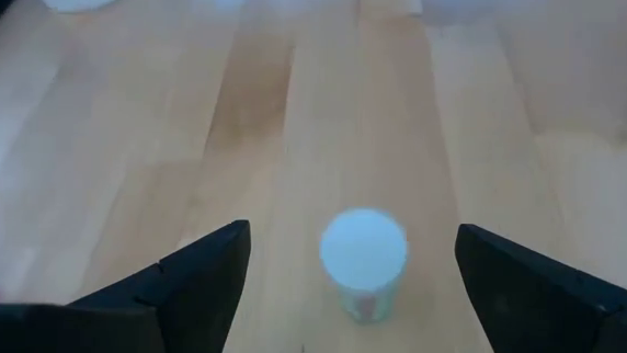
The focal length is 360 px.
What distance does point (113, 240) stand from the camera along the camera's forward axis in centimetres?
19.3

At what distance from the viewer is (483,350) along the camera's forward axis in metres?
0.139

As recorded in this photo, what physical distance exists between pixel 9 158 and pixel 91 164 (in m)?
0.065

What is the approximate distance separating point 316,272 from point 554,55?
20.0 cm

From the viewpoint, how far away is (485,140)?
0.192 meters

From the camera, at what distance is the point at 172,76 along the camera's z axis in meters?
0.260

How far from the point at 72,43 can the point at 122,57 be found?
59 millimetres

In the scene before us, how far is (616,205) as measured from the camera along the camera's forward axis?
0.162 m

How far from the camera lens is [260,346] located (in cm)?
15.3

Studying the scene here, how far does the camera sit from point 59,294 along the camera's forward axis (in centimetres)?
18.1

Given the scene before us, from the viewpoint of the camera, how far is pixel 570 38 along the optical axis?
22.4 cm

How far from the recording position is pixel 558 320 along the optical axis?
6.4cm

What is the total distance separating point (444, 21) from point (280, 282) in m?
0.211

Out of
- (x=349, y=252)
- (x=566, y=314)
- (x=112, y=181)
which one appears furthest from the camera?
(x=112, y=181)

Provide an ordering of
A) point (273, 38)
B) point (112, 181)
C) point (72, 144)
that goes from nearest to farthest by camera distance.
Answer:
point (112, 181), point (72, 144), point (273, 38)

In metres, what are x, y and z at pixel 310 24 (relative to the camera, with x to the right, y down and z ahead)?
(-0.002, -0.115, 0.270)

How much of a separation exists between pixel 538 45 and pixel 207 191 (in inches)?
8.91

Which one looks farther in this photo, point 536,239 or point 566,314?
point 536,239

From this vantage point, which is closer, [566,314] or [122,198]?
[566,314]

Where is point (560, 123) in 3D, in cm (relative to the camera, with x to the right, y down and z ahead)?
(13.6, -2.9, 19.1)

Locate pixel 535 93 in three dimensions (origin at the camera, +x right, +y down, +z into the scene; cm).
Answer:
(13.0, -4.9, 20.4)

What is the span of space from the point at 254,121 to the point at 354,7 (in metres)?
0.129

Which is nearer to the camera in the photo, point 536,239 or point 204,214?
point 536,239
